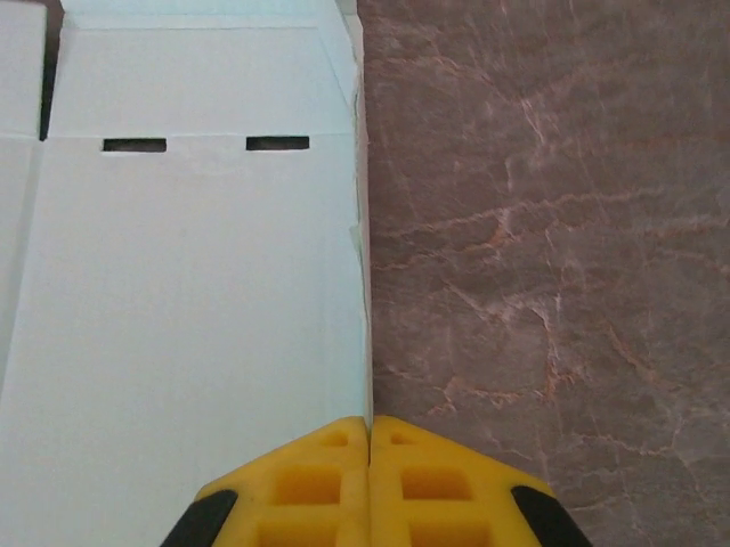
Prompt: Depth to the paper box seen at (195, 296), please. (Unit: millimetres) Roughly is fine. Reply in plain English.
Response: The depth is 129 mm.

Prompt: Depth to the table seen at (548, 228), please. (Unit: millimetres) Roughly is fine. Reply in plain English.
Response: The depth is 146 mm.

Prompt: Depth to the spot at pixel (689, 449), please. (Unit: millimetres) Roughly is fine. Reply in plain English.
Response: The depth is 131 mm.

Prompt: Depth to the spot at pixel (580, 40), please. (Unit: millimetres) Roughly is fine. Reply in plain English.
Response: The depth is 168 mm.

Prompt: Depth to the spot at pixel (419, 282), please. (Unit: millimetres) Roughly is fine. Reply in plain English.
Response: The depth is 138 mm.

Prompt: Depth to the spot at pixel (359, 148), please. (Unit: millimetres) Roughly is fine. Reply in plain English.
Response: The depth is 145 mm.

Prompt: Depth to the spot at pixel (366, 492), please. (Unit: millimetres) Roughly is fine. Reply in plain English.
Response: Around 63 mm.

